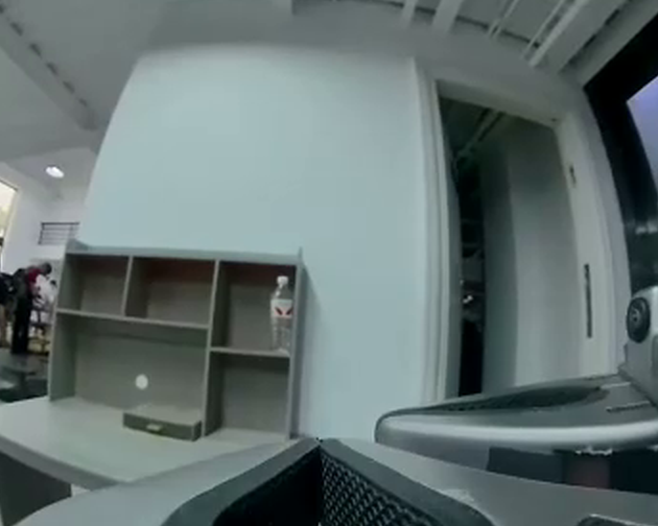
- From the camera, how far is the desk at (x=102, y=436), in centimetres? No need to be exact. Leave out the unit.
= 57
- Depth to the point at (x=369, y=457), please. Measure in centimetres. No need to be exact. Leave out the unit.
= 9
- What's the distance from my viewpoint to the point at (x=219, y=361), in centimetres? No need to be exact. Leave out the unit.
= 86
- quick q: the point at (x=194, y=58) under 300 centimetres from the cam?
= Yes
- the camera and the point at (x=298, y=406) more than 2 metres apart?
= No
